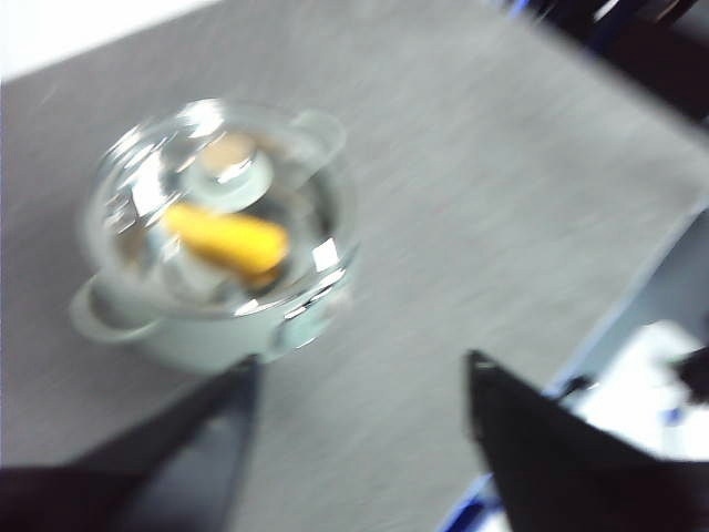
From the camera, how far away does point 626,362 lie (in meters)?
0.604

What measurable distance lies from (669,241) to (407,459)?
49.2 cm

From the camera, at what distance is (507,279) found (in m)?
0.635

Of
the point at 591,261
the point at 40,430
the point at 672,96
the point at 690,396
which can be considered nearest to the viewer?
the point at 40,430

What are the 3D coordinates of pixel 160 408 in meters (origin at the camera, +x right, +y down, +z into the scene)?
(-0.199, 0.140, 0.497)

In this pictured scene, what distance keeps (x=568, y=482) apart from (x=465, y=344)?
0.510 meters

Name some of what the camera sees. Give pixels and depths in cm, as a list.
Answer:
- corn (227, 237): 49.1 cm

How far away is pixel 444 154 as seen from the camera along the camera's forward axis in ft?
2.423

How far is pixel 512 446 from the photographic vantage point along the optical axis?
0.100 metres

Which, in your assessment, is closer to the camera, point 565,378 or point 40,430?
point 40,430

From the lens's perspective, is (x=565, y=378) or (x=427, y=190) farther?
(x=427, y=190)

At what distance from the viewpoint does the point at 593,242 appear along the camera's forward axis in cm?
68.7

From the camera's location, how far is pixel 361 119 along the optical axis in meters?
0.754

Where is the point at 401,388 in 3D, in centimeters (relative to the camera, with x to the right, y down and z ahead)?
(4.2, 13.1, 54.1)

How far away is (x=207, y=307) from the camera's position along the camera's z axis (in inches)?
16.24

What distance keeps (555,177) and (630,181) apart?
12.0 cm

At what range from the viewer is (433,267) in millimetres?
631

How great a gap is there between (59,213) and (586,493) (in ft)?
2.189
